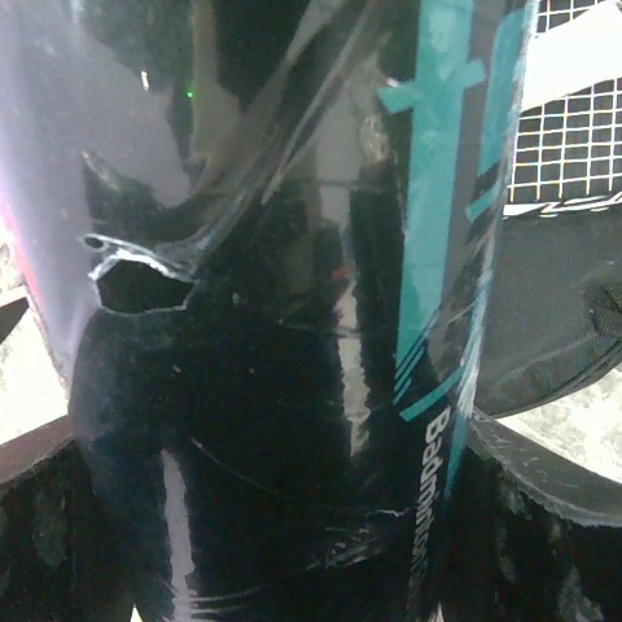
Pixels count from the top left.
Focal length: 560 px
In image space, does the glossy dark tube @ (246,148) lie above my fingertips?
yes
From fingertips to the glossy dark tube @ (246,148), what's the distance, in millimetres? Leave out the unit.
105
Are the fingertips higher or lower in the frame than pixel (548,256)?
lower
